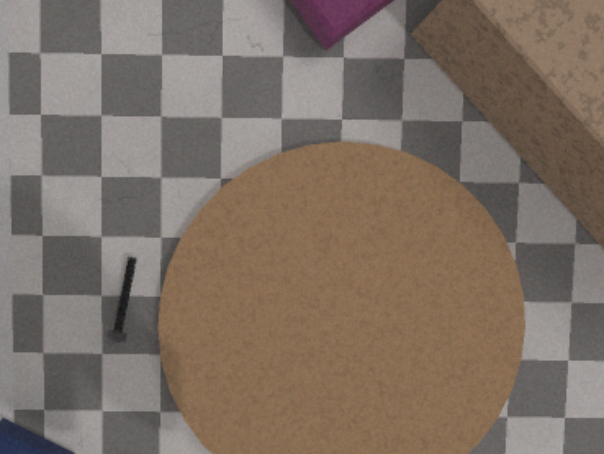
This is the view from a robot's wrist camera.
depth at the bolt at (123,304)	20.0 centimetres.
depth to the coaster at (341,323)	20.5 centimetres.
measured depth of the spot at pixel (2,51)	20.1 centimetres.
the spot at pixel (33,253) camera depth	20.1 centimetres.
